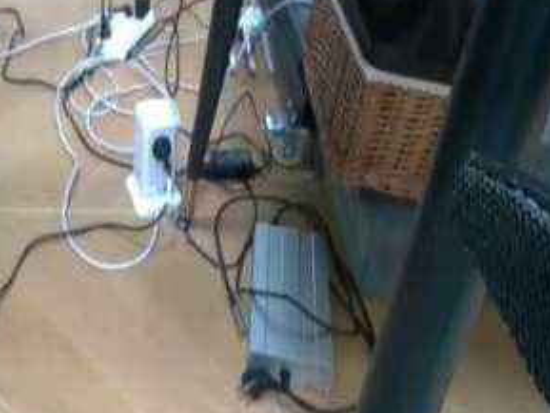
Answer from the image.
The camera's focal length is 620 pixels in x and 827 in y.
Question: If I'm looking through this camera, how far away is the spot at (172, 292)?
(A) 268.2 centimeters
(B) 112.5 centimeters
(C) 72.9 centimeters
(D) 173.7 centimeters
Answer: B

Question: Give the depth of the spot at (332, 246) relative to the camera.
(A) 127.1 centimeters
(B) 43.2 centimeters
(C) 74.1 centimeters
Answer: A

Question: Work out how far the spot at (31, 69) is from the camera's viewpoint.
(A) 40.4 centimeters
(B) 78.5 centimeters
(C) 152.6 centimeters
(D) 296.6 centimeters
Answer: C

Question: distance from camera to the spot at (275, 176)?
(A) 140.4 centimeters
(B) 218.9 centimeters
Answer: A

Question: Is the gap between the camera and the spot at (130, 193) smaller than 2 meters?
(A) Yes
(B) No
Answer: A

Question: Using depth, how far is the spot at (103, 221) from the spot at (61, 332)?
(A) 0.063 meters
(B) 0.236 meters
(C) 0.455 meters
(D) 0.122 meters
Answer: B

